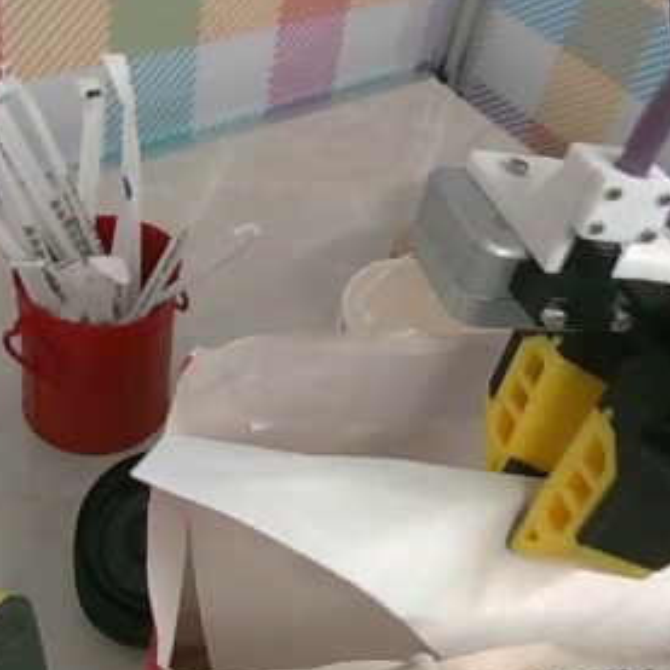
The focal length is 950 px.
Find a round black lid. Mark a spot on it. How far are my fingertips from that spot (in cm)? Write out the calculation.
Where the fingertips would meet: pixel (403, 640), depth ≈ 9.3 cm
Round black lid: pixel (112, 543), depth ≈ 49.1 cm
Forward = object depth - fingertip depth = 49.1 - 9.3 = 39.8 cm
Right of the fingertips ≈ -14.7 cm
Down from the fingertips ≈ 10.0 cm
Straight-line distance = √(forward² + right² + down²) = √(39.8² + (-14.7)² + 10.0²) = 43.6 cm
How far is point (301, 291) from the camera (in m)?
0.736
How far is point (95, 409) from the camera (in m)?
0.557
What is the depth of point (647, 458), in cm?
24.6
